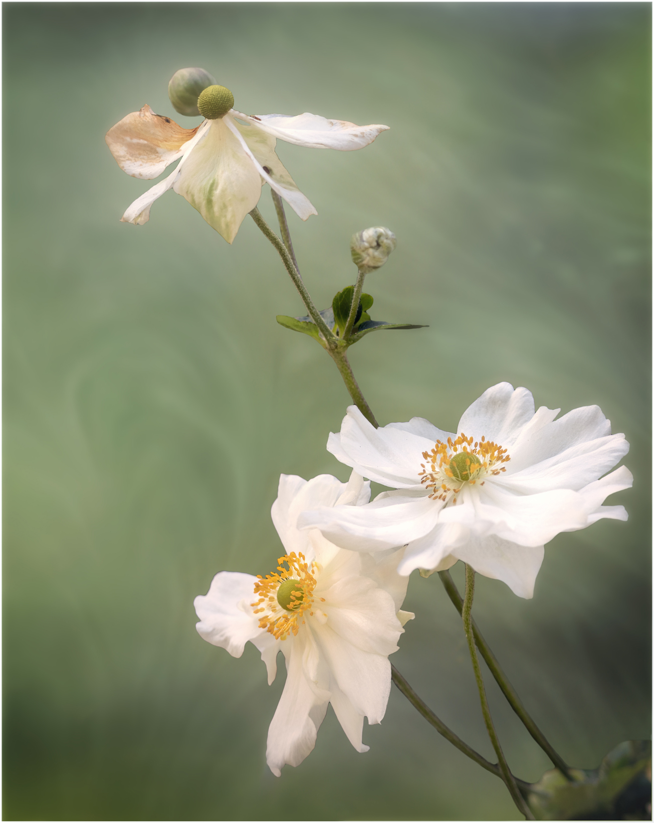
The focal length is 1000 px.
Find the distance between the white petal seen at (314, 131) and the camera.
8.9 in
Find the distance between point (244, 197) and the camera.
8.4 in
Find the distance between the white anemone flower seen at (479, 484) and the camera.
8.8 in
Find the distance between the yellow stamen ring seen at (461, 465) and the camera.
8.8 in
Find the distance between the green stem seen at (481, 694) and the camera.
9.1 in
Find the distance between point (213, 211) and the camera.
8.5 in
